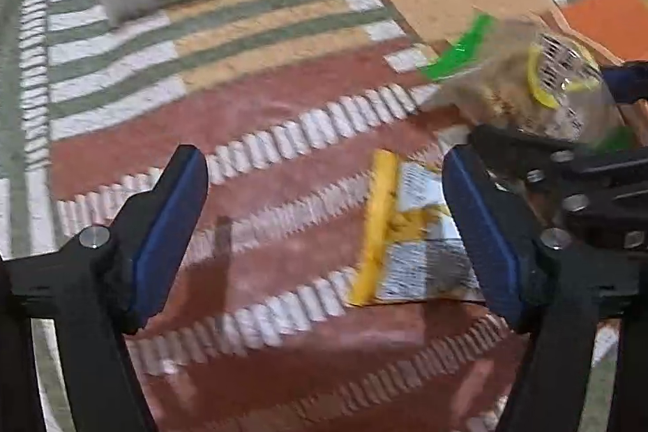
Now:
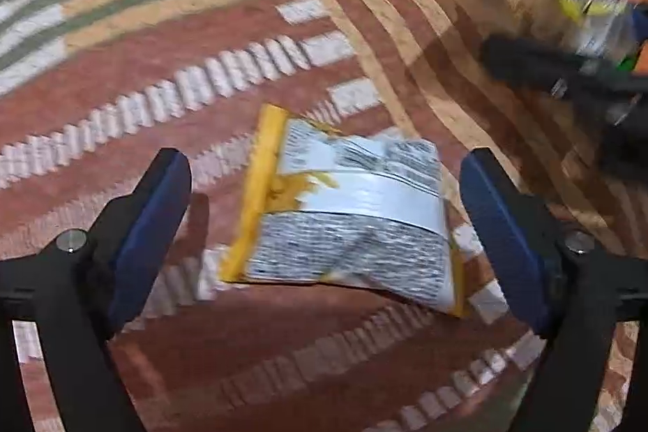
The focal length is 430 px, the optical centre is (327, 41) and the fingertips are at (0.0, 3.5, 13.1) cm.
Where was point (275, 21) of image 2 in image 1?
[385, 69]
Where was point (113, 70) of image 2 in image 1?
[235, 109]
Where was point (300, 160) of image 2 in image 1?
[419, 197]
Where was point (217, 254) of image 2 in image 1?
[343, 276]
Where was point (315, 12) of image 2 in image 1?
[418, 62]
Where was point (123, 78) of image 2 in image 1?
[247, 117]
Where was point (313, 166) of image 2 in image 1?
[431, 201]
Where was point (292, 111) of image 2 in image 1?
[403, 154]
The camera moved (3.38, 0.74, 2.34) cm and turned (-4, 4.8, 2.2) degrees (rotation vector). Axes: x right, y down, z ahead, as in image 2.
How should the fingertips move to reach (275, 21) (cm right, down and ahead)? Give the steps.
In image 1: (385, 69)
Lens distortion: small
With the camera's turn undone = (385, 69) rotated by (4, -4.8, -2.2) degrees = (349, 37)
Parallax in x = 349 − 275 = 74 px
Pixels from centre = 349 − 327 = 22 px
Depth = (focal length × move right − pixels from centre × move ahead) ÷ parallax = (430 × 3.38 − 22 × 2.34) ÷ 74 = (1453.4 − 51.48) ÷ 74 = 1401.92 ÷ 74 = 18.9 cm
Right of the camera = (x − centre x) × depth ÷ focal length = (275 − 327) × 18.9 ÷ 430 = -2.3 cm
Down from the camera = (y − centre y) × depth ÷ focal length = (21 − 41) × 18.9 ÷ 430 = -0.9 cm
Offset = (right, down, depth) − fingertips = (-2.3, -0.9, 18.9) − (0.0, 3.5, 13.1) = (-2.3, -4.4, 5.8) cm
Between the fingers? no
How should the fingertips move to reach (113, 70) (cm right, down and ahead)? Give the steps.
In image 1: (235, 109)
Lens distortion: too large to triangulate
Depth ≈ 16.5 cm
Right of the camera ≈ -9.1 cm
Down from the camera ≈ 1.2 cm
Offset = (right, down, depth) − fingertips = (-9.1, 1.2, 16.5) − (0.0, 3.5, 13.1) = (-9.1, -2.3, 3.4) cm
Between the fingers? no
